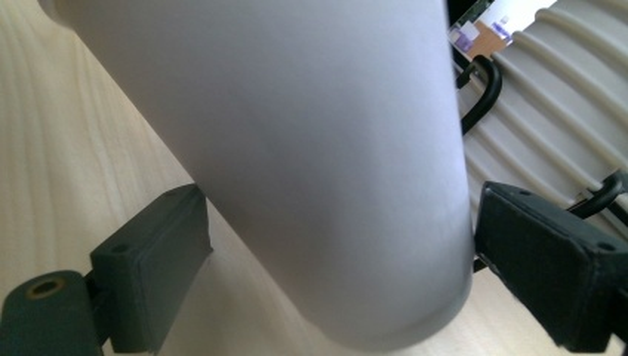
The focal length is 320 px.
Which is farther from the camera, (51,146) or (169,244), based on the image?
(51,146)

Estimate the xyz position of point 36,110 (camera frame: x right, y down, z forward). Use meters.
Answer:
(-0.126, -0.030, 0.145)

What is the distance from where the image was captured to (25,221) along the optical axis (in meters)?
0.115

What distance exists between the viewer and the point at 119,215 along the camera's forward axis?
0.135 meters

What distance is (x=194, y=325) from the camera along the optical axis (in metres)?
0.122

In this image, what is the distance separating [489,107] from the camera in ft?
0.491

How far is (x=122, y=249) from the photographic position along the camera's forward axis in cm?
6.3

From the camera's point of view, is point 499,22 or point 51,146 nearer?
point 51,146

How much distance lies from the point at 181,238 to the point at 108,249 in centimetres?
1.8

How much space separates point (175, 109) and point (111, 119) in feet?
0.435

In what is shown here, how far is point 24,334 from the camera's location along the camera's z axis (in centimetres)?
4.8

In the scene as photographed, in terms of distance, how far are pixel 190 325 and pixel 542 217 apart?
119 mm

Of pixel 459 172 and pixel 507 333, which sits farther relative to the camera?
pixel 507 333

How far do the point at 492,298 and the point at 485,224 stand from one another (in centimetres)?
23.5

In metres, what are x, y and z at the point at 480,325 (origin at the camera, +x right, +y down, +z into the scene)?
(0.125, 0.111, 0.240)

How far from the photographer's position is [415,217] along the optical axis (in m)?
0.072

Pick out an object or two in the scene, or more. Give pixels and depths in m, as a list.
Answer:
- white cup [296,149]: 0.059 m

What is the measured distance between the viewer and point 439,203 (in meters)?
0.074
